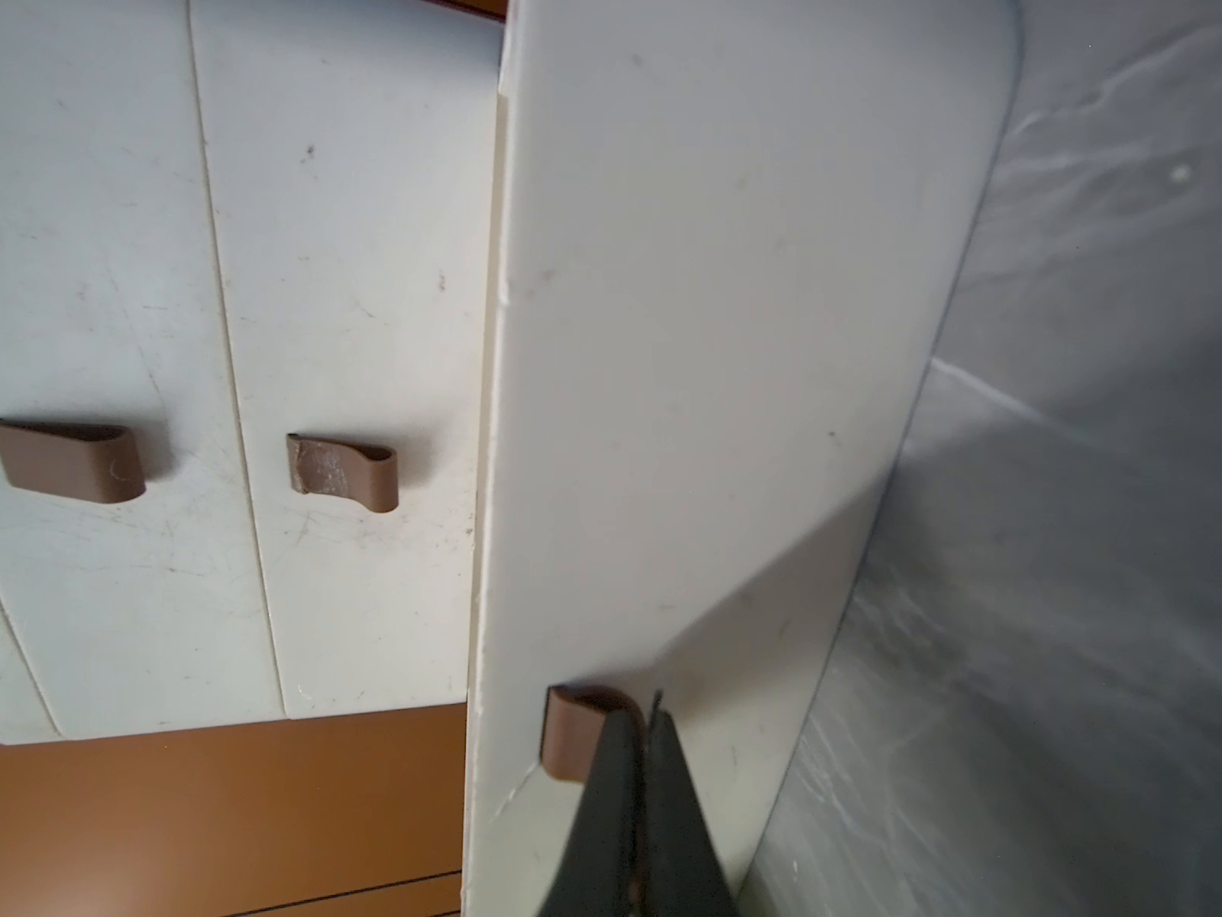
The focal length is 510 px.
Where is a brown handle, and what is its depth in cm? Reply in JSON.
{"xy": [64, 460], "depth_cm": 15.4}
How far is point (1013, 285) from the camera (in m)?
0.079
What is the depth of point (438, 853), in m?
0.582
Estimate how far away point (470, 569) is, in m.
0.216
